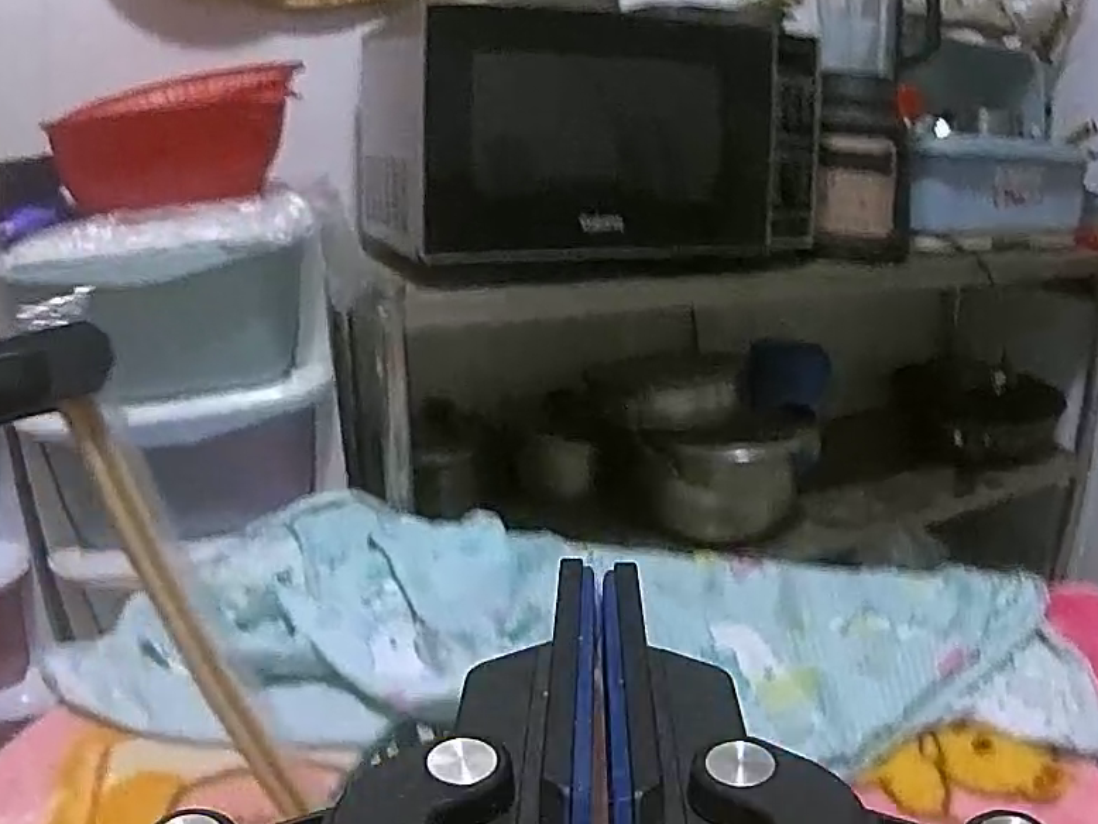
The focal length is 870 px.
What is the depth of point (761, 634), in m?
0.577
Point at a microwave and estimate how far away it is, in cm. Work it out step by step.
Pixel: (520, 134)
Endpoints: (583, 263), (591, 11)
Size in pixels = sqrt((591 - 583)^2 + (263 - 11)^2) = 252 px
Real size ≈ 25.6 cm
Depth = focal length * real size / size in pixels = 870 * 25.6 / 252 = 88.4 cm
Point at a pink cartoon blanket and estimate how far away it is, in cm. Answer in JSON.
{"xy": [74, 790], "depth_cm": 42.3}
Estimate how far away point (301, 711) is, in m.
0.523
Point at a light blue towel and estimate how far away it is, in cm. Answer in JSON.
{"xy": [347, 606], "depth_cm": 58.8}
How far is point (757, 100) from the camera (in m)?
0.899
